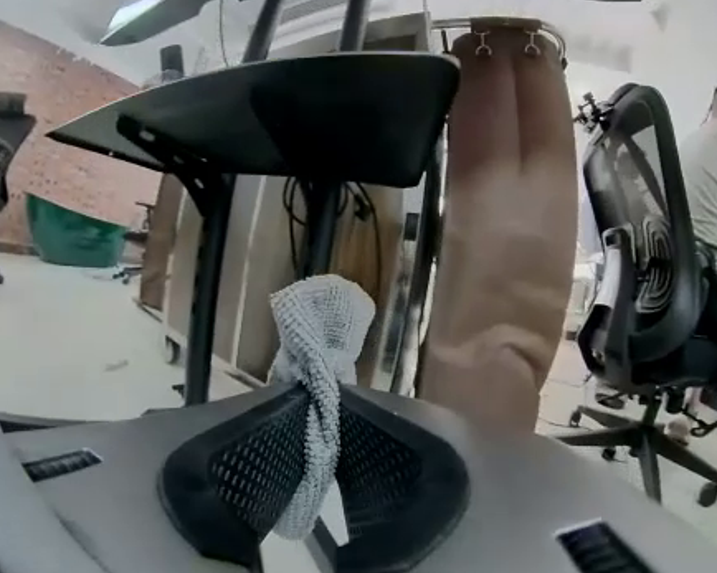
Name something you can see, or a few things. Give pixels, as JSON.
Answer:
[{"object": "grey knit cloth", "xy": [321, 327]}]

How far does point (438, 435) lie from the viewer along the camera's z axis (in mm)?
72

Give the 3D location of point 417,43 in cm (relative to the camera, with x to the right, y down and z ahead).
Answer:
(15.1, -52.4, 39.8)

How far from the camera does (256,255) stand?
0.56m

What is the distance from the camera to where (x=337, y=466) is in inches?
4.01

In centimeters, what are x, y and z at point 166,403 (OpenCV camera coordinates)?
(-59.2, 39.7, 62.8)

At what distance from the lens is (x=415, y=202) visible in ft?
1.41

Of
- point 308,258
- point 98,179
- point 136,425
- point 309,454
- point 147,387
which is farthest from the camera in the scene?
point 98,179

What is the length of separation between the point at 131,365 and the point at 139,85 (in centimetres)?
497.7

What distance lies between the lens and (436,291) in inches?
17.62

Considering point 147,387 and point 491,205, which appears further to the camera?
point 147,387

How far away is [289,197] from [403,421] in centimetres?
52.8

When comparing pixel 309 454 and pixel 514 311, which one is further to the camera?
pixel 514 311

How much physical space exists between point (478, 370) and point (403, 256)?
0.819 ft

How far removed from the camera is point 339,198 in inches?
14.27

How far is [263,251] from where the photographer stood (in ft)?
1.83

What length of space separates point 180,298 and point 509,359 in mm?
894

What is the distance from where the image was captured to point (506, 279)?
420 mm
